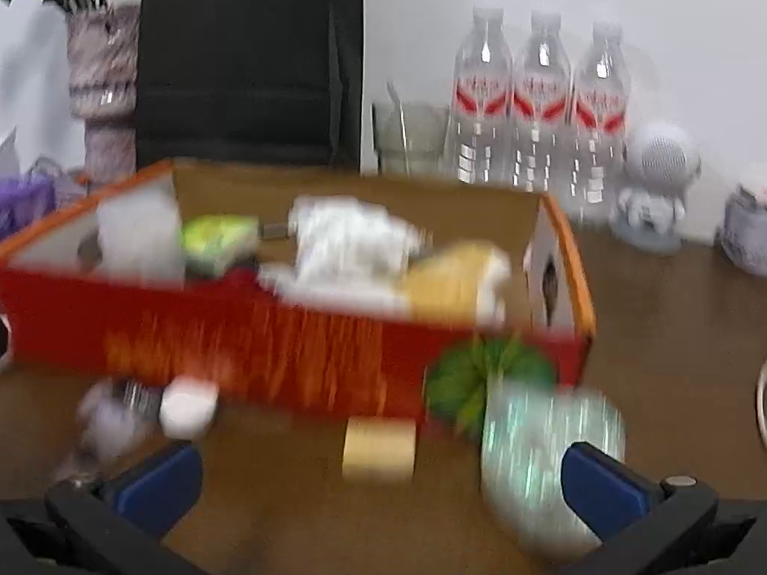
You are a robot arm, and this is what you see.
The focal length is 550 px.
Operator: If this photo were rotated 180 degrees, which would then sit nearer the top edge, the shiny greenish wrapped packet at (545, 449) or the green packet at (222, 234)?
Robot: the shiny greenish wrapped packet
Operator: Is it true that the shiny greenish wrapped packet at (545, 449) is anywhere but the left half of the image?
Robot: yes
Operator: Would sliding the green leafy ball leftward in the image start closing the horizontal gap to the green packet at (222, 234)?
Robot: yes
Operator: Would the green packet at (222, 234) need a longer hook than the shiny greenish wrapped packet at (545, 449) to pull it in to the camera?
Robot: yes
Operator: If only the left half of the picture were blacked out, would the green packet at (222, 234) be mostly blacked out too?
Robot: yes
Operator: Starting a slow upward pan at the bottom of the picture, which would a viewer see before the other: the green packet at (222, 234) or the shiny greenish wrapped packet at (545, 449)?
Robot: the shiny greenish wrapped packet
